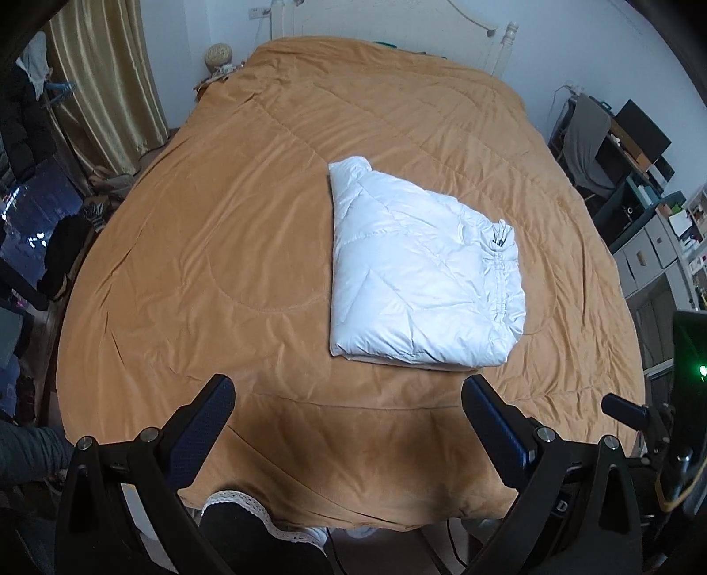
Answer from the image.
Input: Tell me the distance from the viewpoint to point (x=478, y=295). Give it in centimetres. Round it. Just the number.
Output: 47
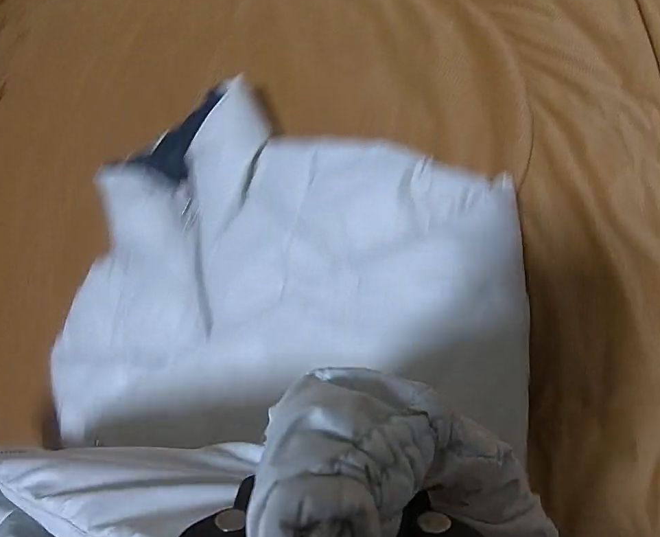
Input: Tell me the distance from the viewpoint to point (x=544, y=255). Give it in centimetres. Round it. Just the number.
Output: 25
